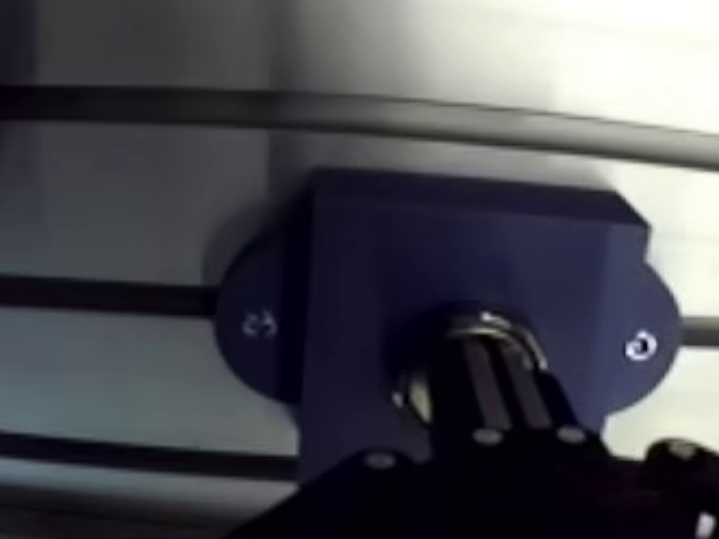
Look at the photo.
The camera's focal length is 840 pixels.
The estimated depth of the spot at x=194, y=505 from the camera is 23.4 centimeters.
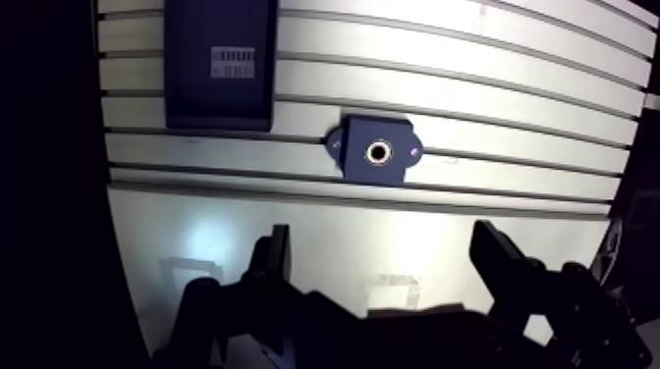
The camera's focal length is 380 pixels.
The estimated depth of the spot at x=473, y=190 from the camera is 49.0 centimeters.
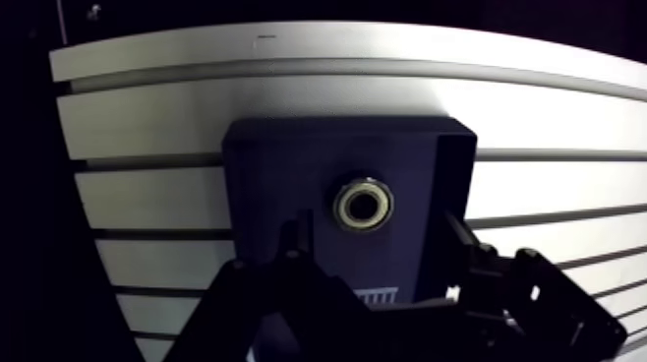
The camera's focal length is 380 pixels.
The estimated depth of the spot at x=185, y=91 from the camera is 18.7 centimeters.
